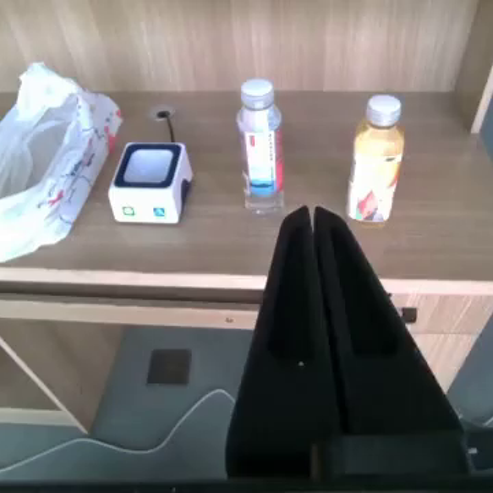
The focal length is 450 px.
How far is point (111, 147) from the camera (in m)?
0.759
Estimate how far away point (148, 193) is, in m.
0.618
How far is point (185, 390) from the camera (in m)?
1.179
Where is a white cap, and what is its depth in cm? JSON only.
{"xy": [385, 104], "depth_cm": 51.2}
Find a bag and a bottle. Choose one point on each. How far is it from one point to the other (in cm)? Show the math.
Bag: pixel (74, 125), depth ≈ 69.6 cm
Bottle: pixel (260, 118), depth ≈ 53.6 cm
Difference across the image ≈ 29.7 cm
Depth difference = 69.6 - 53.6 = 16.0 cm
Straight-line distance = √(difference across the image² + depth difference²) = √(29.7² + 16.0²) = 33.7 cm
